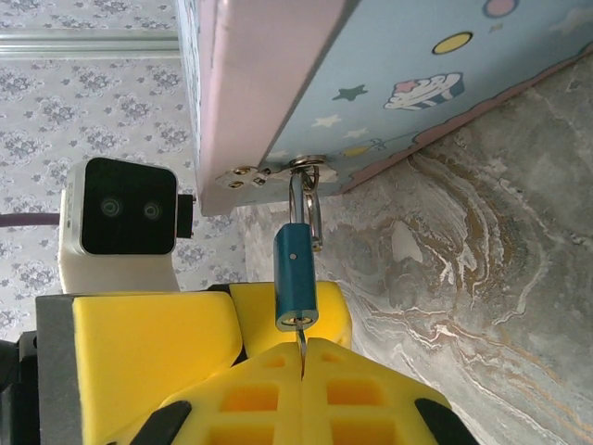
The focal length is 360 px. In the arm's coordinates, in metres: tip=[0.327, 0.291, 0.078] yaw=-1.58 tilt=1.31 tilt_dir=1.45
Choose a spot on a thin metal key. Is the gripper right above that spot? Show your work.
Thin metal key: at (301, 342)
Spot straight below the gripper: (301, 359)
Gap right in the image ≈ 0.002 m
Gap up in the image ≈ 0.007 m
Image right, in the arm's axes = (cos(yaw), sin(yaw)) = (cos(-1.58), sin(-1.58)) = (-0.009, -1.000)
Image up, in the arm's axes = (-sin(yaw), cos(yaw)) = (1.000, -0.009)
Move = gap right × image right + gap up × image up = 0.002 × (-0.009, -1.000) + 0.007 × (1.000, -0.009) = (0.007, -0.002) m
Goal = tip + move = (0.327, 0.291) + (0.007, -0.002) = (0.334, 0.289) m
Distance to move = √(0.007² + (-0.002)²) = 0.007 m
Lined up (within 0.02 m)? 0.007 < 0.02, so yes
